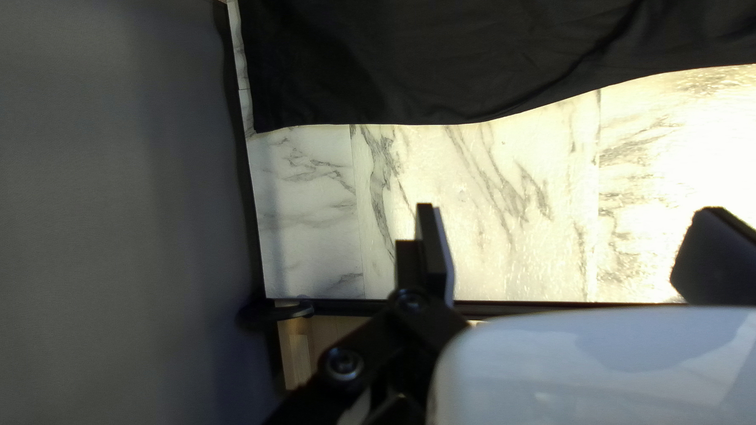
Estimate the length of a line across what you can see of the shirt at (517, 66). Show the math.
Physical size ≈ 55.9 cm
Opposite edges: (248, 66), (716, 66)
Size in pixels = 716 − 248 = 468 px
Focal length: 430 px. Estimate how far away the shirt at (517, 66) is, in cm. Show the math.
Depth = focal length × physical size ÷ size in pixels = 430 × 55.9 ÷ 468 = 51.4 cm
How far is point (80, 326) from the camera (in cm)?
39.7
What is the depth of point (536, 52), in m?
0.499
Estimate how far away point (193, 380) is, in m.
0.541
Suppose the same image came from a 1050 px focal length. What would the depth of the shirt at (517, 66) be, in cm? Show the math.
Depth = focal length × physical size ÷ size in pixels = 1050 × 55.9 ÷ 468 = 125.4 cm
